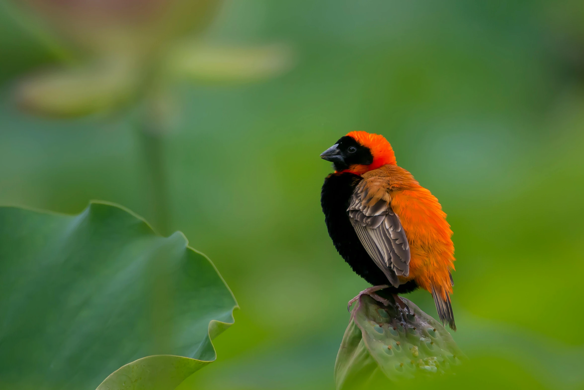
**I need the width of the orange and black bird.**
5.4 centimeters.

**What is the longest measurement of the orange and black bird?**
10.7 centimeters.

